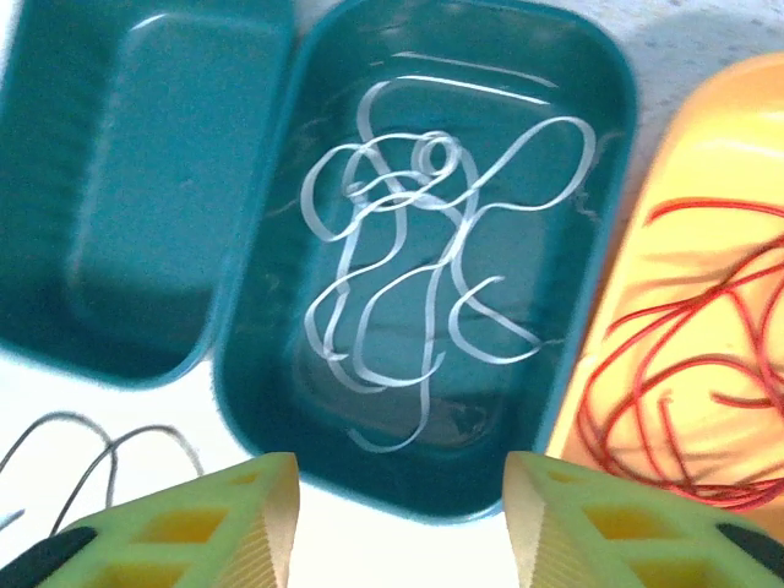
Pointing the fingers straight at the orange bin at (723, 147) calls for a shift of seven inches to the right and one inch up.
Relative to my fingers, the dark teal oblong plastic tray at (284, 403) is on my left.
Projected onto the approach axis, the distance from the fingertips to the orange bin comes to eight inches.
